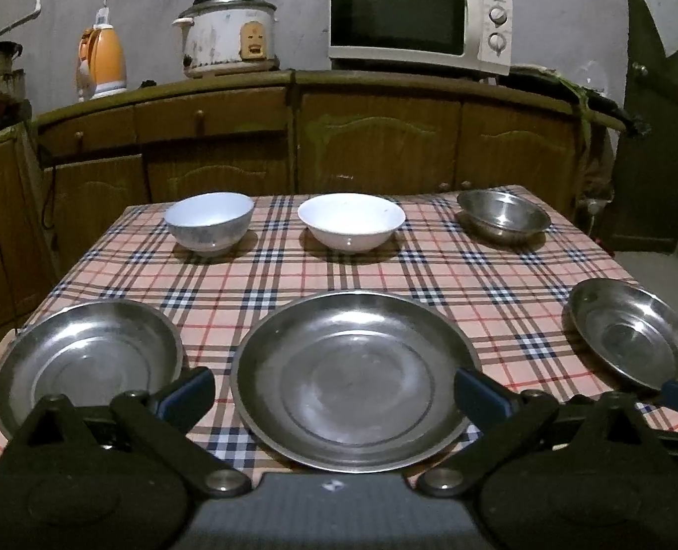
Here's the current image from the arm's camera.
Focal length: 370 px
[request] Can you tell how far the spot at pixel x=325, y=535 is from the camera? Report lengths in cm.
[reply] It's about 4.5 centimetres away.
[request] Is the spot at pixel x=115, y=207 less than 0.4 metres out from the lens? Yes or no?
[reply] no
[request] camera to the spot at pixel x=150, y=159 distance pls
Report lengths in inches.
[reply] About 32.3 inches.
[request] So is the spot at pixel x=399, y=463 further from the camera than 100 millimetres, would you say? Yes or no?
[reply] yes
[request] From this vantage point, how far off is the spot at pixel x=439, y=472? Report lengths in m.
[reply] About 0.061 metres from the camera.
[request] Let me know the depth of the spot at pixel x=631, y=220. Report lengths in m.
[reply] 1.499 metres or so.
